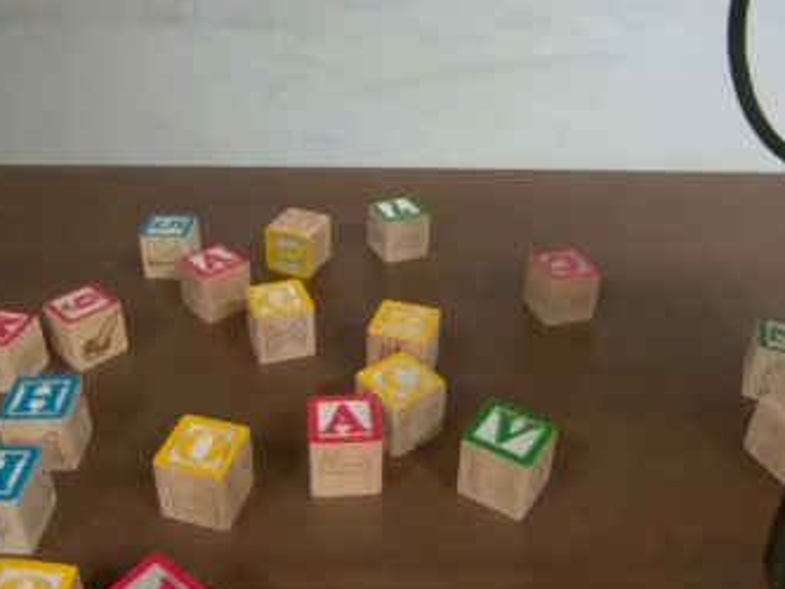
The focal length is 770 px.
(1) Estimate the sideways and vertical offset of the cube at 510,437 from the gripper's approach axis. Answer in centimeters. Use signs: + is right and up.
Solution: 6.7, -12.4
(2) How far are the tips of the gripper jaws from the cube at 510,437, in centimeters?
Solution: 22.7
